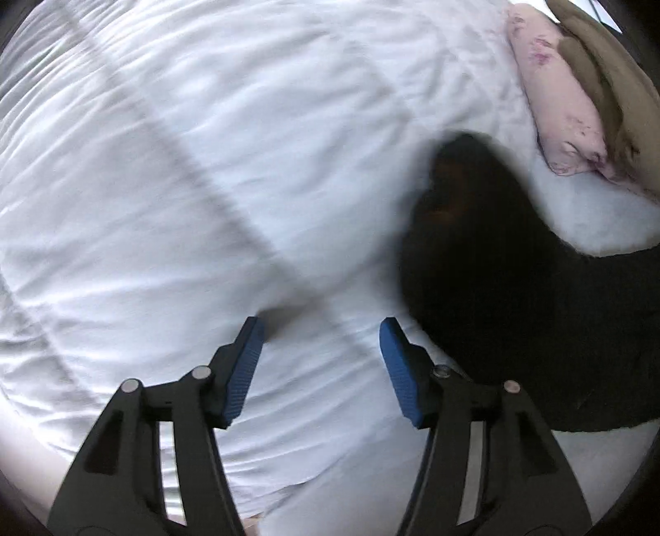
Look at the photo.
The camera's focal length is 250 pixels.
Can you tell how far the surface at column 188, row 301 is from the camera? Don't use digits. Eleven centimetres.
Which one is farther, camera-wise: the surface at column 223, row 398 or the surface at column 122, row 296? The surface at column 122, row 296.
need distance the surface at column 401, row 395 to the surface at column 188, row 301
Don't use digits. Eleven centimetres.
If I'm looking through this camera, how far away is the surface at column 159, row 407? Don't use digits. Six centimetres.
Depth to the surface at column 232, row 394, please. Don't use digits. Eight centimetres.
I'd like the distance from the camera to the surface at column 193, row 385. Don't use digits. Seven centimetres.
